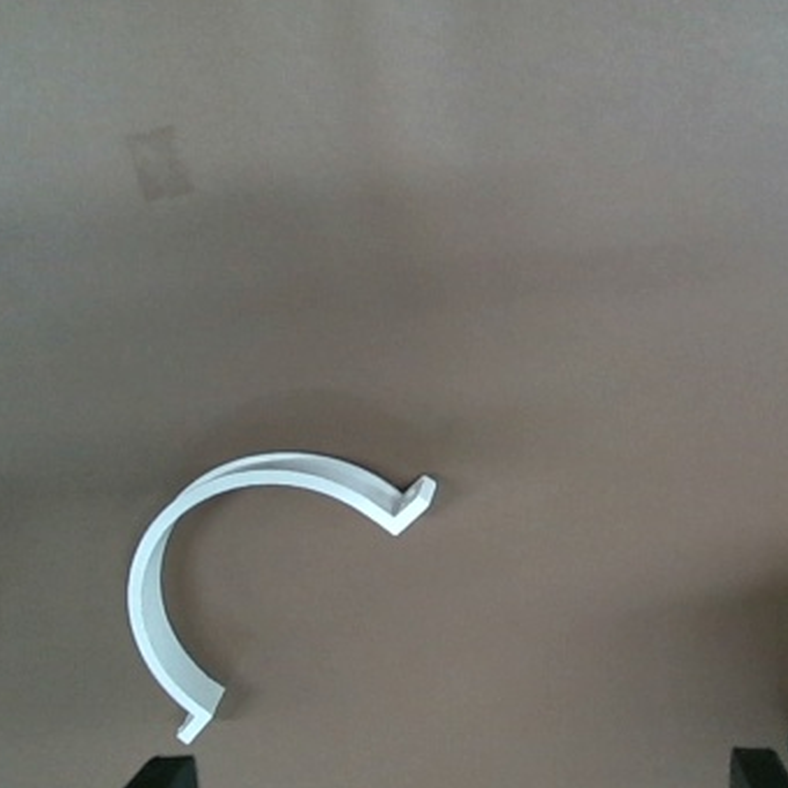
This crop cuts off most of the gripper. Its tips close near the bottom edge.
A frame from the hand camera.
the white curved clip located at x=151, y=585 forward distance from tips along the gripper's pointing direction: 29.4 centimeters
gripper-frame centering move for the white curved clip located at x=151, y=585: 18.3 centimeters to the left; 4.4 centimeters down
